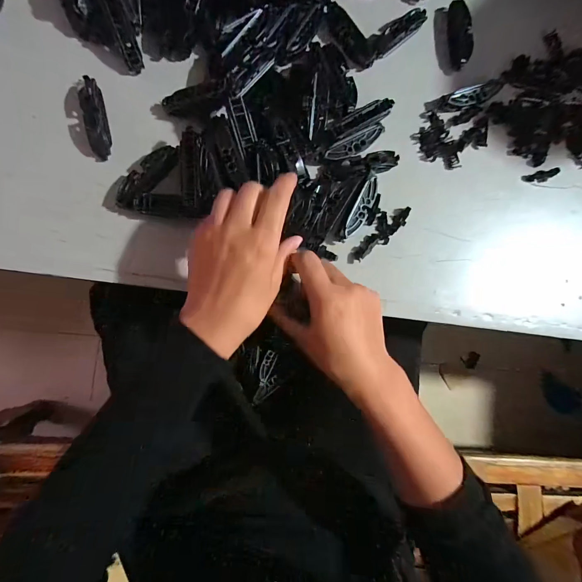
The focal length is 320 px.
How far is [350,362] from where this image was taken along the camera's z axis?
257 mm

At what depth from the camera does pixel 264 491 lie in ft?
1.516

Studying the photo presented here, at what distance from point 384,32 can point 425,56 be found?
5.6 cm

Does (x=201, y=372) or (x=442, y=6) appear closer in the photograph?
(x=442, y=6)

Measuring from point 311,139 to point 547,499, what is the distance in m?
0.771

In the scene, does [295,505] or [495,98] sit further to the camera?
[295,505]

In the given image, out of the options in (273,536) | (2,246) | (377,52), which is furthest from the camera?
(2,246)

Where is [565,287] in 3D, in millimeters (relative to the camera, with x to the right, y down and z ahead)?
(312, -4, 374)

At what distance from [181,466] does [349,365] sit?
33.6 cm

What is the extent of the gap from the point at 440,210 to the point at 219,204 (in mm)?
245

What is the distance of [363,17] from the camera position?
349 mm

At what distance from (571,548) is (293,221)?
71.2 cm

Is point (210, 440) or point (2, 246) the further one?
point (2, 246)

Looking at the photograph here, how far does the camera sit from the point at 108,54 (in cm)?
32.0

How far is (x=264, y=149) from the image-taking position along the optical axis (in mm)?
300

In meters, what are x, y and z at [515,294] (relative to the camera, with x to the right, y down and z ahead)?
(0.251, 0.003, 0.368)

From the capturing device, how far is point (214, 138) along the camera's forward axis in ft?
0.975

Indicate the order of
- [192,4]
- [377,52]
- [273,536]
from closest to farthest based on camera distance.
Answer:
1. [192,4]
2. [377,52]
3. [273,536]

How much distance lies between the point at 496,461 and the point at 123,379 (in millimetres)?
678

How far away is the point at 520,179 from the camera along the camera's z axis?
37.2 cm

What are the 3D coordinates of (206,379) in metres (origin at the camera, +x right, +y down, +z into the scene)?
(-0.130, 0.136, 0.498)

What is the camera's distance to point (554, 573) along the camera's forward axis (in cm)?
53.2

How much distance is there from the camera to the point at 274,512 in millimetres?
451
